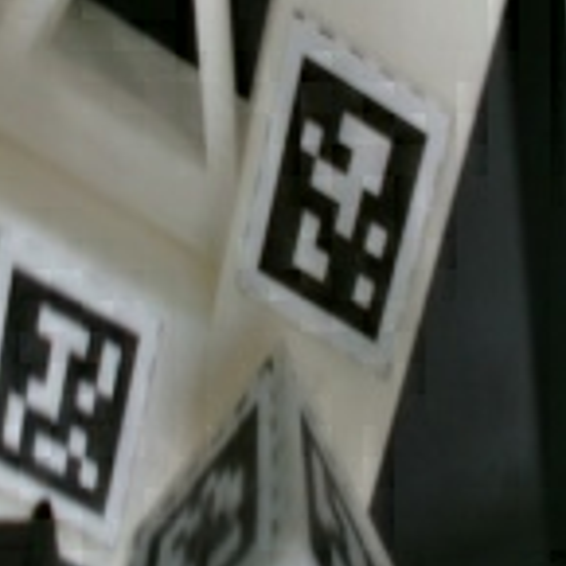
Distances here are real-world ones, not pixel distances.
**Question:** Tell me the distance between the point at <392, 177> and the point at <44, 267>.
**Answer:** ~53 mm

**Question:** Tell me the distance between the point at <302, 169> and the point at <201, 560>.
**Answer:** ~35 mm

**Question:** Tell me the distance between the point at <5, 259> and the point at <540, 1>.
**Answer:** ~158 mm

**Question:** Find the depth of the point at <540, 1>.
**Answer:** ~185 mm

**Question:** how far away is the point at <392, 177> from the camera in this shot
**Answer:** ~91 mm

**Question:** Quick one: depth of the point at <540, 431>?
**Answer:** ~212 mm

